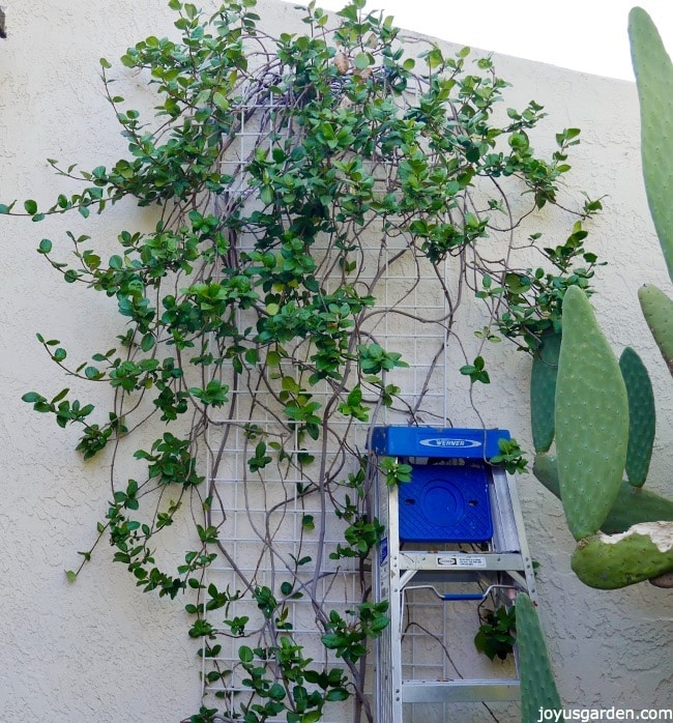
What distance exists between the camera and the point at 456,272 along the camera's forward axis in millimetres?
3395

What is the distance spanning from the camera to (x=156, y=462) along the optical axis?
3.18 metres

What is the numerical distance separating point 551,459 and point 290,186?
1.29 meters

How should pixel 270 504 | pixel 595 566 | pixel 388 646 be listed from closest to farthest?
pixel 595 566, pixel 388 646, pixel 270 504

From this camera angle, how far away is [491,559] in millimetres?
2775

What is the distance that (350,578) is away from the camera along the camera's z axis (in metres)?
3.15

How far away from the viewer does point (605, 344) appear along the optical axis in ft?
7.24

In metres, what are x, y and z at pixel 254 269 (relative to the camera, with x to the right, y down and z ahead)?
(-0.29, -0.33, 3.07)

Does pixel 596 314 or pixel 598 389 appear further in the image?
pixel 596 314

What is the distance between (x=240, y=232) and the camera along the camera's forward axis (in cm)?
335

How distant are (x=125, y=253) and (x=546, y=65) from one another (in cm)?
188

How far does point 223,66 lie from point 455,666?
92.1 inches

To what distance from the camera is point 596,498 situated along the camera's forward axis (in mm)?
2135

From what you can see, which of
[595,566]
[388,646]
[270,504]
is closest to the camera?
[595,566]

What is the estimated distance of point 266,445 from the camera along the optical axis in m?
3.29

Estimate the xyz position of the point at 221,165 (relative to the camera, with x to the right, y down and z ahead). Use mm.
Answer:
(-459, -780, 3441)

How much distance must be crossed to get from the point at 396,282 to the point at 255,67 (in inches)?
42.0

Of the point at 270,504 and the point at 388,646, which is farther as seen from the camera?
the point at 270,504

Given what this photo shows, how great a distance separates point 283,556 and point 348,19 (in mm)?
2082

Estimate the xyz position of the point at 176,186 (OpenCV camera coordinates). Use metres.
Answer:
(-0.60, -0.66, 3.26)

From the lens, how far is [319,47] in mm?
3213

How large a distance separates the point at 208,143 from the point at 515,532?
183 centimetres

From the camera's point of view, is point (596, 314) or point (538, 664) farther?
point (596, 314)
